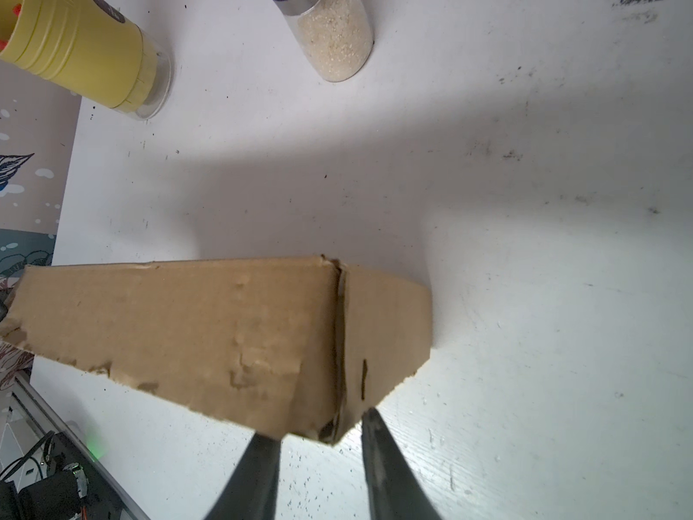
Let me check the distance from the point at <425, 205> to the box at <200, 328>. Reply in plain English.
Around 19.9 cm, point to point.
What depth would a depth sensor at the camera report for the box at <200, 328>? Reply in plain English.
10.0 cm, roughly.
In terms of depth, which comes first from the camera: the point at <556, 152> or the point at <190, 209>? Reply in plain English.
The point at <556, 152>.
